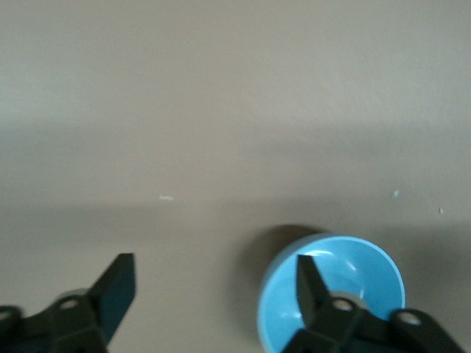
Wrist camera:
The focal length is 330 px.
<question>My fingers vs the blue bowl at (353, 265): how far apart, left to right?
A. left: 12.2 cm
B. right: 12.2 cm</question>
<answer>B</answer>
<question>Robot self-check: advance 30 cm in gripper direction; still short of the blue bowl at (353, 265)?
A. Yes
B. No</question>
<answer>B</answer>
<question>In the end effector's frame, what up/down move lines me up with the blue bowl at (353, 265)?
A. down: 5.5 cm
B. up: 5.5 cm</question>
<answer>A</answer>
